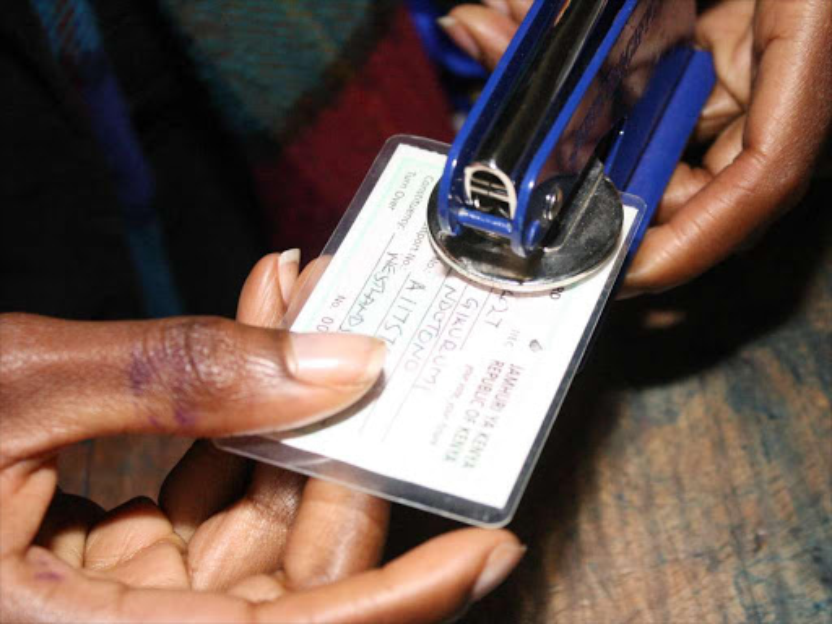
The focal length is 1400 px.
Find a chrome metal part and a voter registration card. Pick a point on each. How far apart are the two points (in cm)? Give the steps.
Chrome metal part: at (559, 246), depth ≈ 31.3 cm
Voter registration card: at (436, 358), depth ≈ 30.5 cm
Difference in the image plane ≈ 3.7 cm
Depth difference = 31.3 - 30.5 = 0.8 cm
Total distance = √(difference in the image plane² + depth difference²) = √(3.7² + 0.8²) = 3.8 cm
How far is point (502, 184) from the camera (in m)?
0.290
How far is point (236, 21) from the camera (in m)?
0.423
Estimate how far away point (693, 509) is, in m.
0.365
